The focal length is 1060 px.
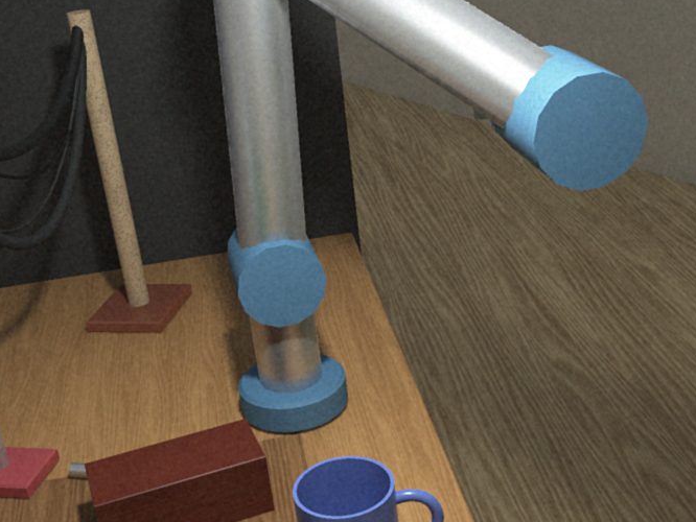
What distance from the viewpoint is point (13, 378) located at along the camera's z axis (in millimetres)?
1238

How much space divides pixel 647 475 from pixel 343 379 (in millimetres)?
1169

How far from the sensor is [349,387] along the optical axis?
113.7cm

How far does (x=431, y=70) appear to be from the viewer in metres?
0.807

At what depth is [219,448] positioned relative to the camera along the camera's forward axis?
3.116ft

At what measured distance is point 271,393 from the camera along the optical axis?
42.29 inches

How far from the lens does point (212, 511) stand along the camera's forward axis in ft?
3.059

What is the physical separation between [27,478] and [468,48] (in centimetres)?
58.7

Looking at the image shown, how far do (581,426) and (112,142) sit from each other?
1.335 metres

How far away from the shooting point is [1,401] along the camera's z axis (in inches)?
46.92

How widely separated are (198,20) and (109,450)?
59.0cm

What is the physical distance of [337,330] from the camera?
1.260m

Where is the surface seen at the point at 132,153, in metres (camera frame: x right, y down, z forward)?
(-0.291, -0.144, 1.436)

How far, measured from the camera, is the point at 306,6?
1.394 metres

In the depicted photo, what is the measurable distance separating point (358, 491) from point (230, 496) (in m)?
0.122

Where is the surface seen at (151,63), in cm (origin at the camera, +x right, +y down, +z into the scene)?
(-25.7, -25.9, 139.3)

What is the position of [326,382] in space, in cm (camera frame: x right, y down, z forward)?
(-2.2, 12.4, 108.1)
